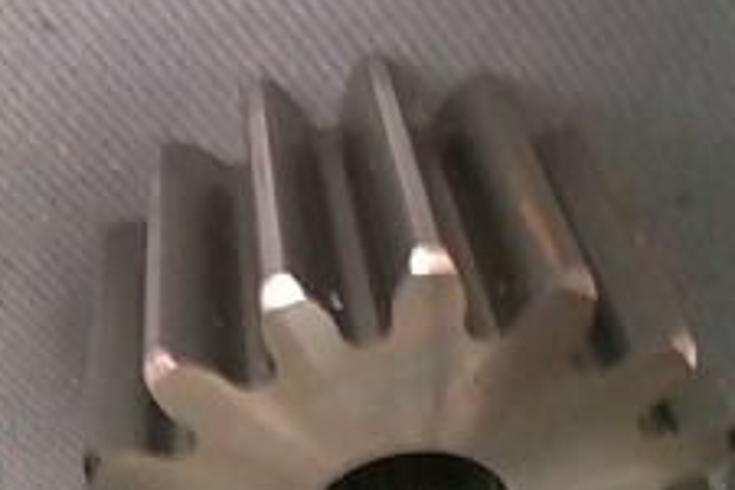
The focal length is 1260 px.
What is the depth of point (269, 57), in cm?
10.4
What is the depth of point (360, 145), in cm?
9.2
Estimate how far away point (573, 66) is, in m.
0.107
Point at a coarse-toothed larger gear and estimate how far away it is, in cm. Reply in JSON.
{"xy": [409, 423], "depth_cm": 8.2}
